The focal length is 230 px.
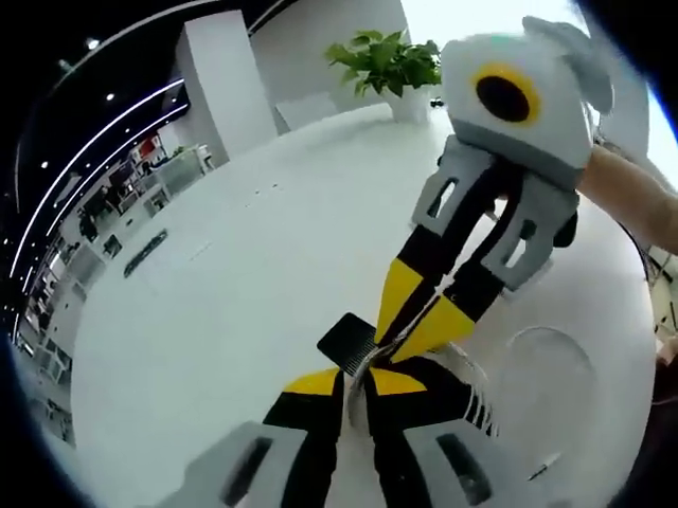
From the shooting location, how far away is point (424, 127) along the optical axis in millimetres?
502

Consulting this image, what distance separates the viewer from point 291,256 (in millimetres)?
219

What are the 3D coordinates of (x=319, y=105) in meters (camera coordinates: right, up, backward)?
(-0.181, 0.981, -1.081)

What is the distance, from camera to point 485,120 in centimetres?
7.1

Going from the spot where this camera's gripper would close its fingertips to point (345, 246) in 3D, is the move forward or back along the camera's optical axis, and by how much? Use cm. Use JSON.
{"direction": "forward", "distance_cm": 8.8}

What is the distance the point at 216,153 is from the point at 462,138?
2908 millimetres

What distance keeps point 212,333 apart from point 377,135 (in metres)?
0.531

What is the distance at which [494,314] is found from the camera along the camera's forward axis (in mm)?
131

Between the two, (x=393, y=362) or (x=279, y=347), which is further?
(x=279, y=347)

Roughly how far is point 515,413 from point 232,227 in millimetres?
376

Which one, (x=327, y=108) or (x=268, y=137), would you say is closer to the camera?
(x=327, y=108)

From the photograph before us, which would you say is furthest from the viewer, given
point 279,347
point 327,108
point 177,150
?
point 177,150

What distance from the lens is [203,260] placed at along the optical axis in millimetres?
256

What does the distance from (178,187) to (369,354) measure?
2117 millimetres

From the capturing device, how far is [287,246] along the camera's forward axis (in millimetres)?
233

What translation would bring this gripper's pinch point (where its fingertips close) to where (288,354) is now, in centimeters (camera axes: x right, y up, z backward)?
(-4.0, -1.1, -2.2)

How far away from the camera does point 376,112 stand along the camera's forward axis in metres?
0.803

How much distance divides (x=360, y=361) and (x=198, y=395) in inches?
5.34

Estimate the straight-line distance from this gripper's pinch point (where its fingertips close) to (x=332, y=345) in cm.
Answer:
2.2

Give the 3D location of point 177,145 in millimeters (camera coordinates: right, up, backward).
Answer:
(-3788, 2697, -3267)

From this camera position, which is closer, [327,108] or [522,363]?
[522,363]

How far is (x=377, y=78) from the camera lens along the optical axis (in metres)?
0.491

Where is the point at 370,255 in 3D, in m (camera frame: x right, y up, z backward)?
(0.018, 0.011, -0.197)

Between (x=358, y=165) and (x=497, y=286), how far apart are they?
1.072 ft

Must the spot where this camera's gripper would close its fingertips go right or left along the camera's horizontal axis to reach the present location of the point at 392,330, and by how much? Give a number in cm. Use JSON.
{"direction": "right", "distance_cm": 2.7}

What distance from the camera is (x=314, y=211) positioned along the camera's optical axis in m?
0.273

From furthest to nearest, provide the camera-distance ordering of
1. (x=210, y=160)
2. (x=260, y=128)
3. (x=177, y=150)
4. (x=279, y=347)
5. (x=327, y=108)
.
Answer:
(x=177, y=150) > (x=260, y=128) > (x=210, y=160) > (x=327, y=108) > (x=279, y=347)
